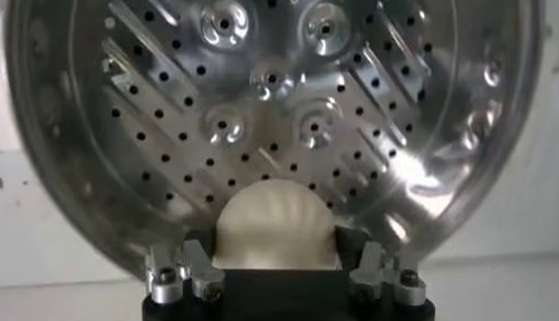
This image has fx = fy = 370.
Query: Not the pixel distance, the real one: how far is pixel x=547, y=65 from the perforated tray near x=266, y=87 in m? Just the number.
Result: 0.387
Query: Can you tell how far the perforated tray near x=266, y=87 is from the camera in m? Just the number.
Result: 0.270
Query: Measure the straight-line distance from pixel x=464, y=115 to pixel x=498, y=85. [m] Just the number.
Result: 0.034
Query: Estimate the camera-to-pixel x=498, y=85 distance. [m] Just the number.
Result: 0.240
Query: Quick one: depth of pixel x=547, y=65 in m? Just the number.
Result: 0.455
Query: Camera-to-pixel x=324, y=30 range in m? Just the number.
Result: 0.261
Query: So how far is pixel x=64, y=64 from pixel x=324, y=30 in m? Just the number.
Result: 0.176
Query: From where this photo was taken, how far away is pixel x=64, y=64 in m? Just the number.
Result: 0.221
